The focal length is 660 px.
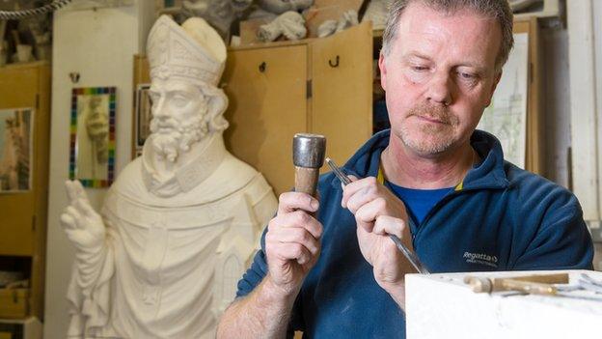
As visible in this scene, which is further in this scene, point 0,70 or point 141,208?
point 0,70

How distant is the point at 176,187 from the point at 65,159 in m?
0.89

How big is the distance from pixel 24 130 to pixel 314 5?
1.76m

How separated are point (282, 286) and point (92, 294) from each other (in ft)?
7.20

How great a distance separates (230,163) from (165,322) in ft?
2.52

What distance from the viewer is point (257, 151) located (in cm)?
329

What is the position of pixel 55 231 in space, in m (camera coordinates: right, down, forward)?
(-1.31, 0.33, 3.54)

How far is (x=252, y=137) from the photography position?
3311 millimetres

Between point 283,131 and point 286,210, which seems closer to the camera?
point 286,210

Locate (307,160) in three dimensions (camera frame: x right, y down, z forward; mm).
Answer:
(9, -12, 911)

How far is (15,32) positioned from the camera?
4023mm

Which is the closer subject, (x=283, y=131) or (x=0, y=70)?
(x=283, y=131)

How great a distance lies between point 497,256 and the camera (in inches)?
43.6

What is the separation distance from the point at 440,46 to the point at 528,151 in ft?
6.22

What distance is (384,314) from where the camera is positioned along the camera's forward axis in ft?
3.59

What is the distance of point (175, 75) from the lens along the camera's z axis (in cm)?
300

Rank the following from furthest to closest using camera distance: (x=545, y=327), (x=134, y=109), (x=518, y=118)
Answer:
(x=134, y=109), (x=518, y=118), (x=545, y=327)

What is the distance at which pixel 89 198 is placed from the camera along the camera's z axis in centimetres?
356

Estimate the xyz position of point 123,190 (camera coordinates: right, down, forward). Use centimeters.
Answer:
(-83, 10, 312)

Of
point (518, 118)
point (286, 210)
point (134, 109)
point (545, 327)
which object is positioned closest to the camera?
point (545, 327)

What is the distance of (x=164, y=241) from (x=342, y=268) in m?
1.97

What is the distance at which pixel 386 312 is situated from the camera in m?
1.09

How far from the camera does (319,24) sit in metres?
3.41
